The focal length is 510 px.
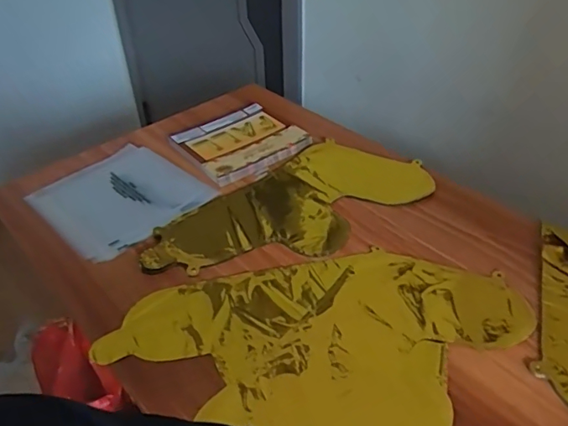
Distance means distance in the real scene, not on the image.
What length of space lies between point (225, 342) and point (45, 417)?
330mm

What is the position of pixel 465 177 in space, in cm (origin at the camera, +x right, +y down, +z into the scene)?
(36.4, -7.2, 101.7)

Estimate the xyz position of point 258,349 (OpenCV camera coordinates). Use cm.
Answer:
(-2.8, 15.2, 56.4)

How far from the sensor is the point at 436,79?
4.845 ft

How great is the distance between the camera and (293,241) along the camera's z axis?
687mm

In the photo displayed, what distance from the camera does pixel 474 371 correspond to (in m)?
0.531

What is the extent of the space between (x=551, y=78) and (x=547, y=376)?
2.014ft

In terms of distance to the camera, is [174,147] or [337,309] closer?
[337,309]

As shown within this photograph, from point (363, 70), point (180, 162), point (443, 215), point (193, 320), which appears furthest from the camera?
point (363, 70)

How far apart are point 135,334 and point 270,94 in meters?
0.647

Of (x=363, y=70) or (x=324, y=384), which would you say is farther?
(x=363, y=70)

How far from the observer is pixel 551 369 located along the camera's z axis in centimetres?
52.9

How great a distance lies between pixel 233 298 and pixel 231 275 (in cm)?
3.6

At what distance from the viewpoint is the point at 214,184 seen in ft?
2.599

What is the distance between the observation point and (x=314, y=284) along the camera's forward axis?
0.636 m

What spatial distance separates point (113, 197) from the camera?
78.8 centimetres

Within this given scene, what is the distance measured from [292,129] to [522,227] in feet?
1.334

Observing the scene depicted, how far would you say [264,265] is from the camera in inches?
26.13

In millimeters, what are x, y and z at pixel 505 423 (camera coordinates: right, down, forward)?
(215, 204, 490)

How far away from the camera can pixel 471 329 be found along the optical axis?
573mm

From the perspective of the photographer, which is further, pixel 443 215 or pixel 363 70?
pixel 363 70

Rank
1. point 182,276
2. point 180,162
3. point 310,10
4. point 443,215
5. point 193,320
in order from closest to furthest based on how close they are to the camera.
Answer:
point 193,320 → point 182,276 → point 443,215 → point 180,162 → point 310,10

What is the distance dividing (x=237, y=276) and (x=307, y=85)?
0.877m
